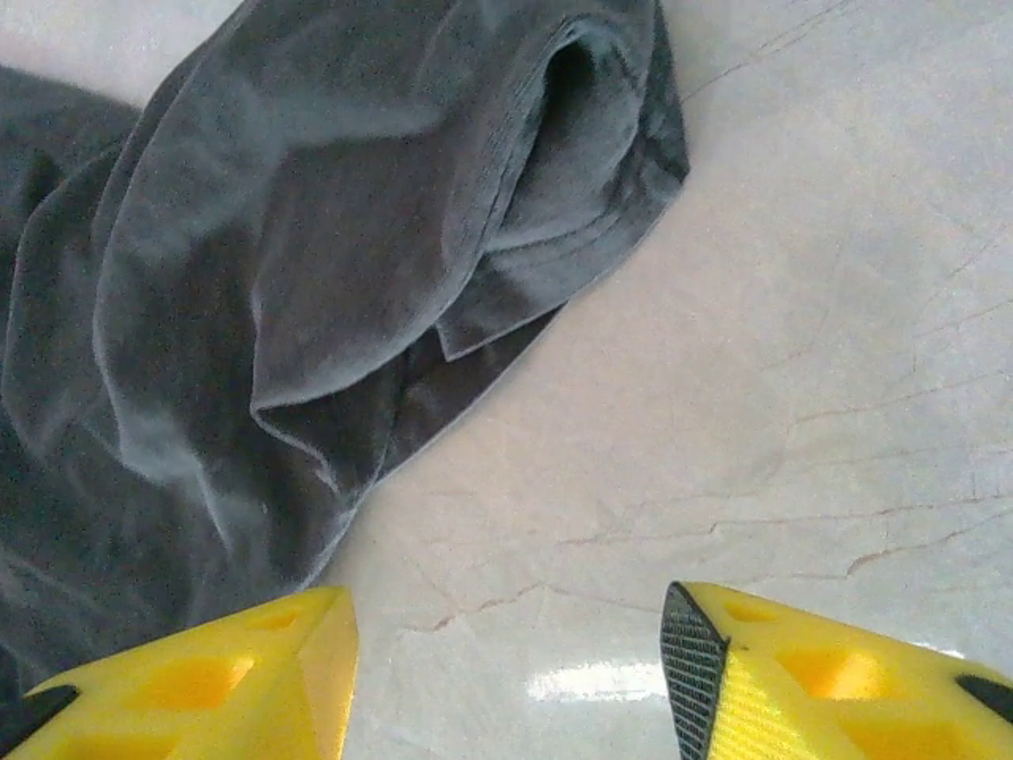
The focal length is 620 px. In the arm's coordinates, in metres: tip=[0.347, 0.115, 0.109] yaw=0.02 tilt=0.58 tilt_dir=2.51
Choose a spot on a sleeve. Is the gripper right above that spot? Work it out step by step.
Sleeve: pixel (523, 208)
Spot straight below the gripper: (662, 468)
Offset right in the image ~ -0.027 m
Offset up in the image ~ 0.071 m
Image right, in the arm's axes = (cos(yaw), sin(yaw)) = (cos(0.02), sin(0.02)) = (1.000, 0.020)
Image up, in the arm's axes = (-sin(yaw), cos(yaw)) = (-0.020, 1.000)
Move = offset right * image right + offset up * image up = -0.027 * (1.000, 0.020) + 0.071 * (-0.020, 1.000) = (-0.028, 0.070) m
Target = tip + move = (0.347, 0.115) + (-0.028, 0.070) = (0.319, 0.185) m
Length of the move = sqrt((-0.028)**2 + 0.070**2) = 0.075 m
Lined up (within 0.02 m)? 0.075 >= 0.02, so no
